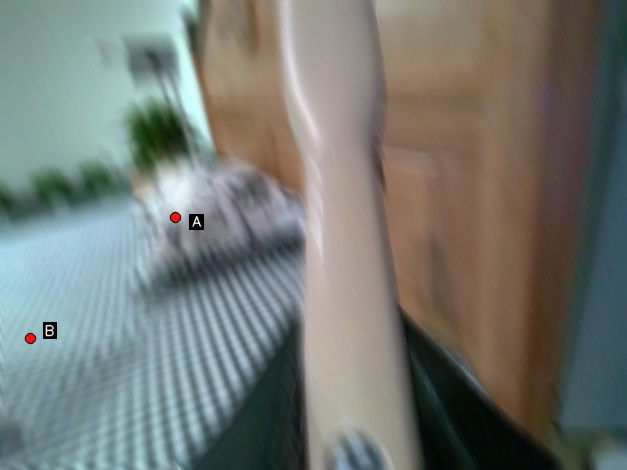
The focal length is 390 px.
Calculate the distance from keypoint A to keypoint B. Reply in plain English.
approx 34.2cm
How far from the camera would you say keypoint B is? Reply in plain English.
Looks like 71.5cm.
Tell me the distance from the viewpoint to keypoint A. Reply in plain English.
Roughly 76.6cm from the viewpoint.
